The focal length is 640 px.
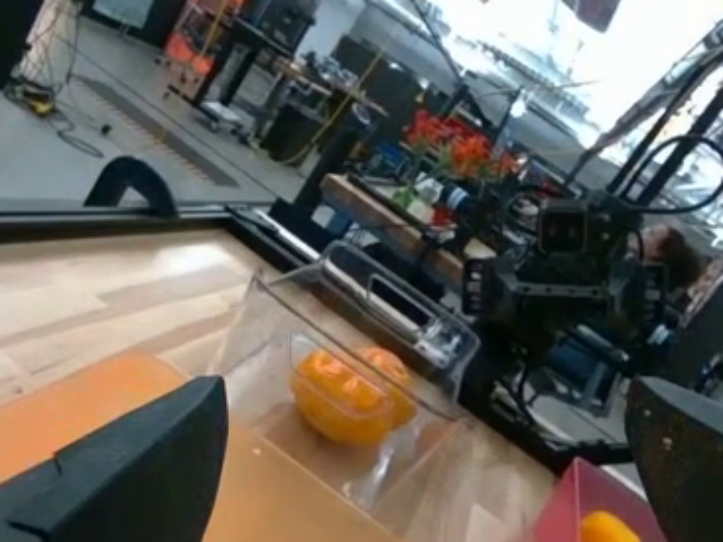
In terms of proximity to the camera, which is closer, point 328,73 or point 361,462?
point 361,462

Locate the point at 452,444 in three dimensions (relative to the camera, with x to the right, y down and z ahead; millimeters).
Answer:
(91, 173, 629)

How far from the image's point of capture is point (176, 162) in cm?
444.0

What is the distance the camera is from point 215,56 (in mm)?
5304

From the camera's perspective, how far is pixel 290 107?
5.23 metres

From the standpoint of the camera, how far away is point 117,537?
69 mm

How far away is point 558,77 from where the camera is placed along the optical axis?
4772 millimetres

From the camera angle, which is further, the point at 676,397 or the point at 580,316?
the point at 580,316

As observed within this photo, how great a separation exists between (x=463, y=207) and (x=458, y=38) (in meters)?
3.46

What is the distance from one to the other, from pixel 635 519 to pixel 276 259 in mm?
497

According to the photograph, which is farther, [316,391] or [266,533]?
[316,391]

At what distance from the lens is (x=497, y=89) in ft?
16.23

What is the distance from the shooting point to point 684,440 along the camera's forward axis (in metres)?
0.09

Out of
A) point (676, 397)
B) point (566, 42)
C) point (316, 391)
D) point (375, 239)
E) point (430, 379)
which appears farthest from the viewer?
point (566, 42)

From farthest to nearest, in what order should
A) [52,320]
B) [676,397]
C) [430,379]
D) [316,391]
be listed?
[430,379] > [316,391] > [52,320] > [676,397]

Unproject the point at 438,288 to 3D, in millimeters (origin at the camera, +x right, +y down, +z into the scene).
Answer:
(221, 52, 1825)

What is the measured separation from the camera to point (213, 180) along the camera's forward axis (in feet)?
15.10

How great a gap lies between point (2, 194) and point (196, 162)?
2.17 m

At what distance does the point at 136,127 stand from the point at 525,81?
2.88 m

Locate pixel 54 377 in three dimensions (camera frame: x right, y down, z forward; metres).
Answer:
(-0.183, 0.064, 0.380)

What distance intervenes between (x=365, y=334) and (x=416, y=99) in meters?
4.55

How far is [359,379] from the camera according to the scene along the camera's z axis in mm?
487

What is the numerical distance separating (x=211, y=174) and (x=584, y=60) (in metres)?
2.85
